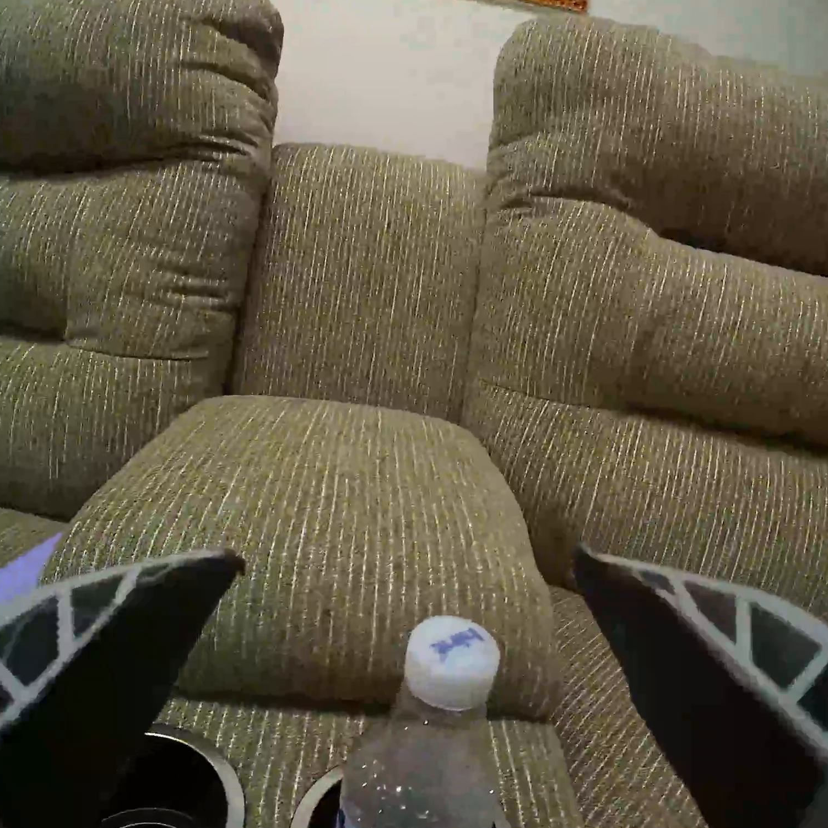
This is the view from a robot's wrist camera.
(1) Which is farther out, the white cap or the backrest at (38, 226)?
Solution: backrest
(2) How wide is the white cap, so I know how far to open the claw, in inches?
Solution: 1.3
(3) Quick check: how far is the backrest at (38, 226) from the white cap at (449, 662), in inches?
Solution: 24.3
